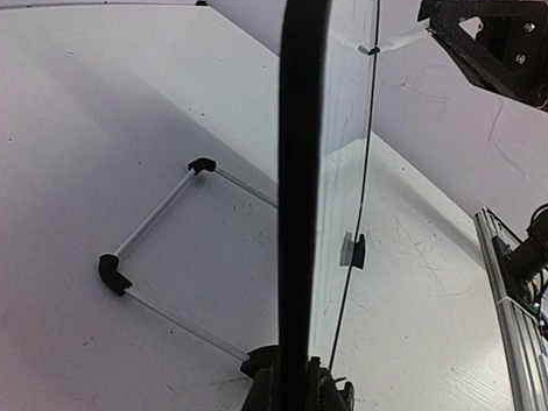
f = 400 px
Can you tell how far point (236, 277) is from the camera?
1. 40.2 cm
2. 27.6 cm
2. 27.6 cm

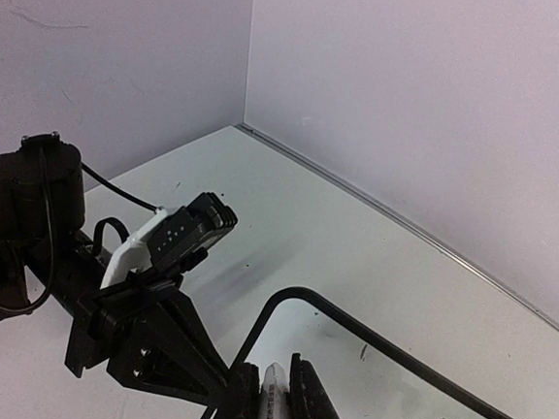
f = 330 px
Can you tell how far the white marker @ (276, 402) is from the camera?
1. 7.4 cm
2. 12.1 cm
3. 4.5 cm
1. 7.4 cm

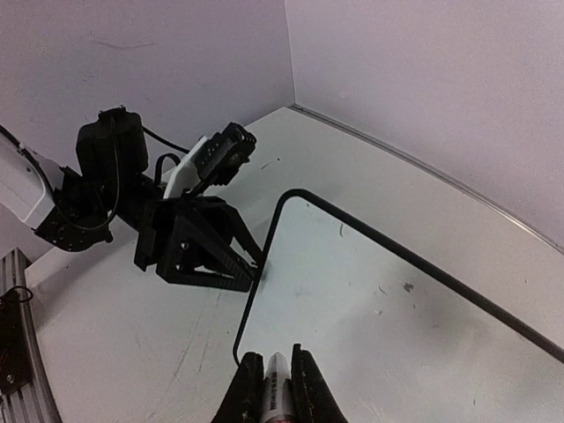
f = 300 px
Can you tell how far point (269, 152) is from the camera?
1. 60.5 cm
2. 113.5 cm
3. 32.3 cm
1. 60.5 cm

